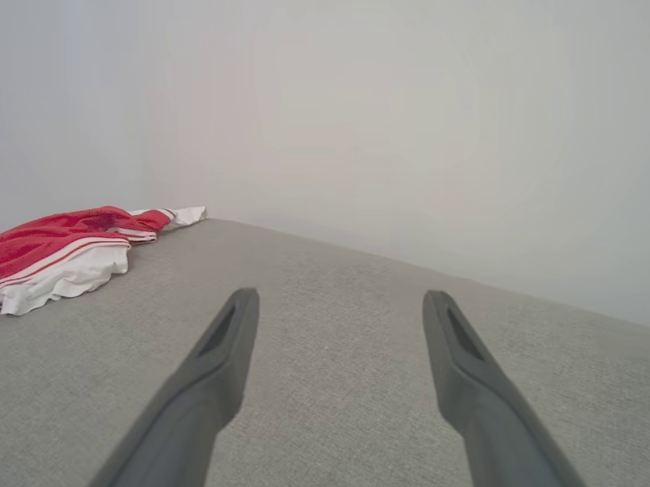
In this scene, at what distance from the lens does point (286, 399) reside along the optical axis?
0.945ft

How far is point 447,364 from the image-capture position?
85mm

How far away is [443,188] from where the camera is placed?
546 mm

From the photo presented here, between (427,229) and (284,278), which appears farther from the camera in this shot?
(427,229)

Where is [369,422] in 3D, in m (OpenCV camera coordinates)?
(0.028, 0.112, 0.266)

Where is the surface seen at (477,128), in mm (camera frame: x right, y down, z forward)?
(183, -138, 493)

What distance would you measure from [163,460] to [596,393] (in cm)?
30.3

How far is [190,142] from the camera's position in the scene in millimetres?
777

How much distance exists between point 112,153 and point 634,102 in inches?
36.50

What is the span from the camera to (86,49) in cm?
81.6

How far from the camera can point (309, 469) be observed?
243mm

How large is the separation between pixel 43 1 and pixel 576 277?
978mm

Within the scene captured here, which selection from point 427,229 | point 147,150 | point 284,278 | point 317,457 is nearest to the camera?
point 317,457

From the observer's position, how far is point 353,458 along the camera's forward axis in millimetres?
245

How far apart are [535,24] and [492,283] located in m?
0.32

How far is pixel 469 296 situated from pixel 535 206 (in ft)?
0.57

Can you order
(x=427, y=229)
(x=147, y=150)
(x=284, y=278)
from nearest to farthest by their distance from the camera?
(x=284, y=278)
(x=427, y=229)
(x=147, y=150)

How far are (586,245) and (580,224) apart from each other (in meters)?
0.03

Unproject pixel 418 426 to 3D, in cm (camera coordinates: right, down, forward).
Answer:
(5.8, 11.3, 26.0)

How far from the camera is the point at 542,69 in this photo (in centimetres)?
43.2

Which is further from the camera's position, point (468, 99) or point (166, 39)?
point (166, 39)

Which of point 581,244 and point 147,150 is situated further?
point 147,150

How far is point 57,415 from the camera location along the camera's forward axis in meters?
0.30
